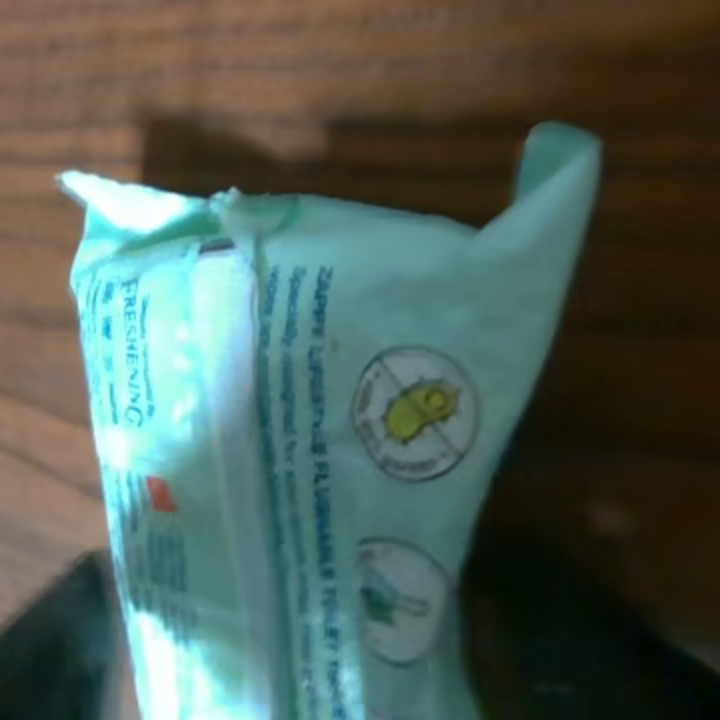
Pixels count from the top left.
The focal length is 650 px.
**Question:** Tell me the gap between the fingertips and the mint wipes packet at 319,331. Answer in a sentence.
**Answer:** The separation between the fingertips and the mint wipes packet at 319,331 measures 40mm.

